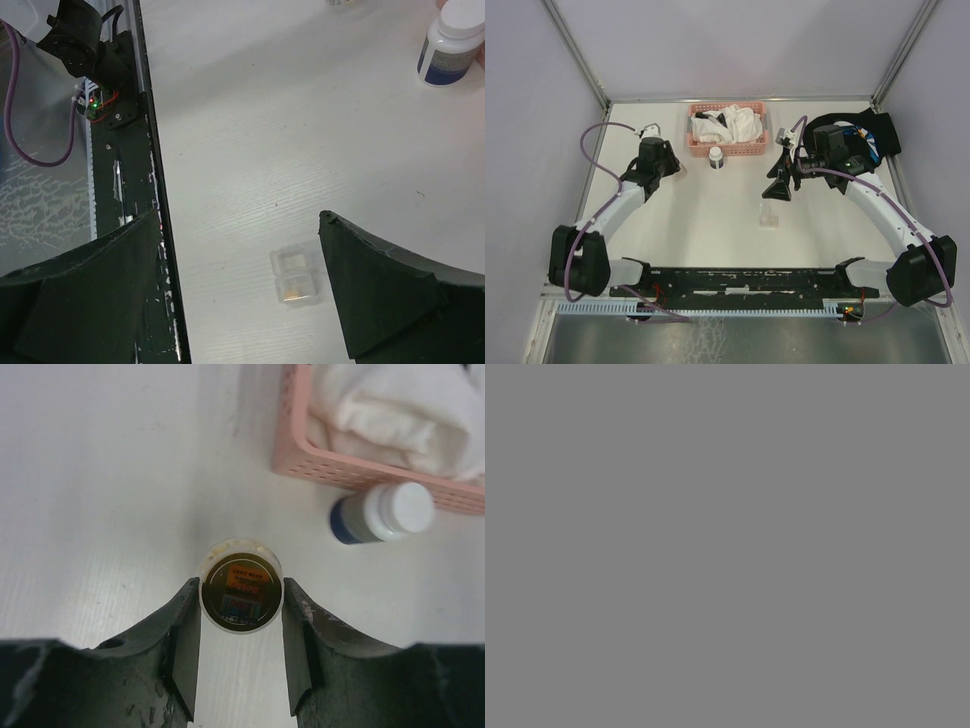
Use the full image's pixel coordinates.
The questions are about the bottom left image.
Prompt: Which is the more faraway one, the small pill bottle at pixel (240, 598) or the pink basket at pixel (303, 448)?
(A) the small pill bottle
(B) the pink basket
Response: (B) the pink basket

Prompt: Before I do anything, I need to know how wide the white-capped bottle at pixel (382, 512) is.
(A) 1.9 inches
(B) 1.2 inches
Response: (A) 1.9 inches

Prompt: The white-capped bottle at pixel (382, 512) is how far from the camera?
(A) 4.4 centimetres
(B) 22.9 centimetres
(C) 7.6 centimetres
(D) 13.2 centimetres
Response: (B) 22.9 centimetres

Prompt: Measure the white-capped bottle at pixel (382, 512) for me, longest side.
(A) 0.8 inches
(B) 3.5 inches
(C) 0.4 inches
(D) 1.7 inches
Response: (B) 3.5 inches

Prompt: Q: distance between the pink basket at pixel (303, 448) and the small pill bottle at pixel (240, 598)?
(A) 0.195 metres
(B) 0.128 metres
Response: (B) 0.128 metres

